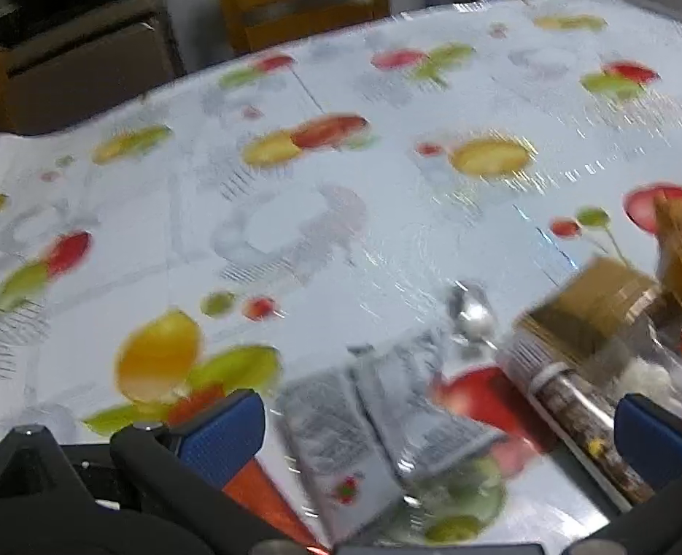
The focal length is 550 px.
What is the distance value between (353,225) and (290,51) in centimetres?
38.4

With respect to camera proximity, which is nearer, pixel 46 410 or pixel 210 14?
pixel 46 410

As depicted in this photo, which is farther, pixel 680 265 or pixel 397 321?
pixel 397 321

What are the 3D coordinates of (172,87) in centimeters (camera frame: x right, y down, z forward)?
(-21.0, -22.4, 60.8)

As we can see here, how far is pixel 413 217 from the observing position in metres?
0.321

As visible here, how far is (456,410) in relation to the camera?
0.218 metres

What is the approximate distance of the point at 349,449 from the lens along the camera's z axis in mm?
189

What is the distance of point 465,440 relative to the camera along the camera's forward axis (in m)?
0.172

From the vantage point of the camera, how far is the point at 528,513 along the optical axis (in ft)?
0.576

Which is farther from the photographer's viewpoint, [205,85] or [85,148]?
[205,85]

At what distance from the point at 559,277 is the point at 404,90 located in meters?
0.273

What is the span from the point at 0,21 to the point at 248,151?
980 mm

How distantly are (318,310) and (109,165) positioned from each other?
1.032 ft

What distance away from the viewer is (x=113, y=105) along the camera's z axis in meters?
1.024

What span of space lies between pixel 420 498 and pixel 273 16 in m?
1.353

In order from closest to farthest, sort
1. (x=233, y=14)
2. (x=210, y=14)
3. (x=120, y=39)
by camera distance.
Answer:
(x=120, y=39) < (x=233, y=14) < (x=210, y=14)

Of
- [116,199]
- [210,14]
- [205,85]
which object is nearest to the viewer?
[116,199]

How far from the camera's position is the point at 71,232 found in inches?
15.76

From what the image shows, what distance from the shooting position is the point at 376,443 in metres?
0.183

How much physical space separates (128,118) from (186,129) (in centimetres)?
11.8

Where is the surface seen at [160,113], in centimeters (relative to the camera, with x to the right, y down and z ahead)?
(-20.0, -17.3, 54.9)

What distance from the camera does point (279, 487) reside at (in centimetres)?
20.7

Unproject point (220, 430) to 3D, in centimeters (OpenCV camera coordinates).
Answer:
(-2.9, 3.5, 12.2)
